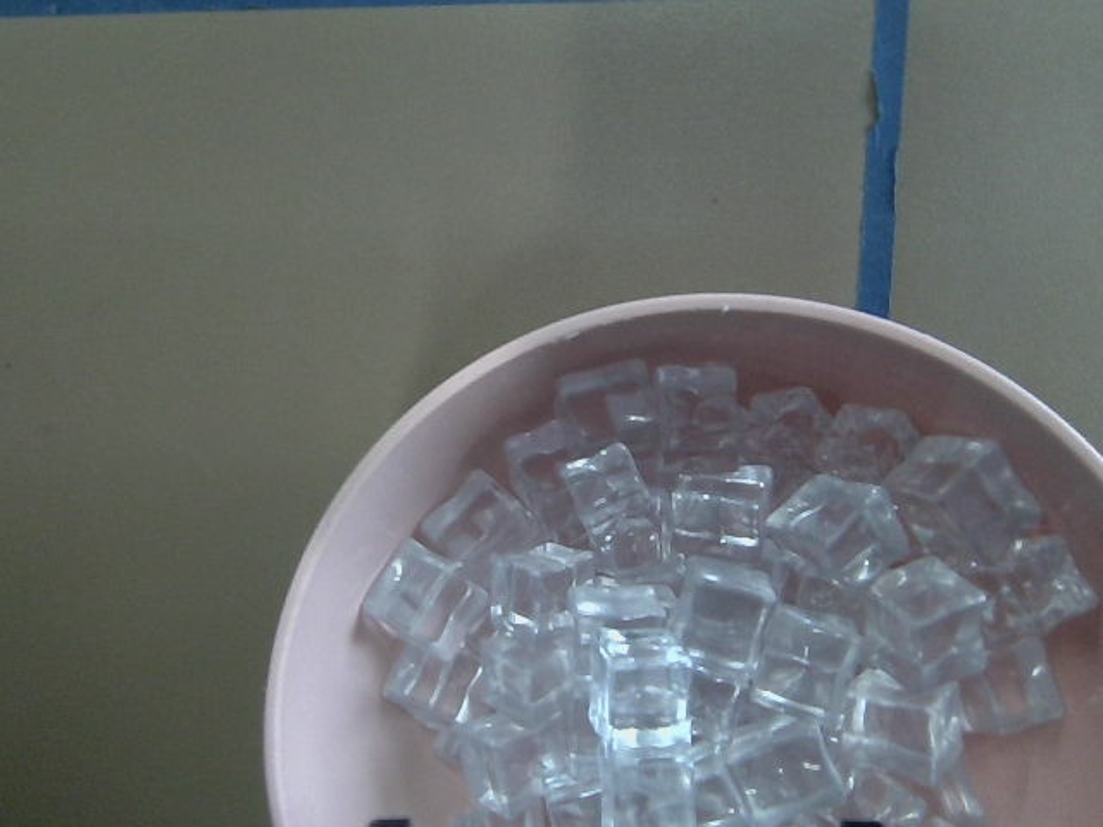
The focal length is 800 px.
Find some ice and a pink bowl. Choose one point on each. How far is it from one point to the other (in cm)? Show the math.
Ice: pixel (924, 612), depth ≈ 19.0 cm
Pink bowl: pixel (350, 762), depth ≈ 20.7 cm
Difference in the image plane ≈ 14.8 cm
Depth difference = 20.7 - 19.0 = 1.7 cm
Total distance = √(difference in the image plane² + depth difference²) = √(14.8² + 1.7²) = 14.9 cm
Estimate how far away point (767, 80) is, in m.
0.254
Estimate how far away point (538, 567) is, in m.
0.214
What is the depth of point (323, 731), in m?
0.197
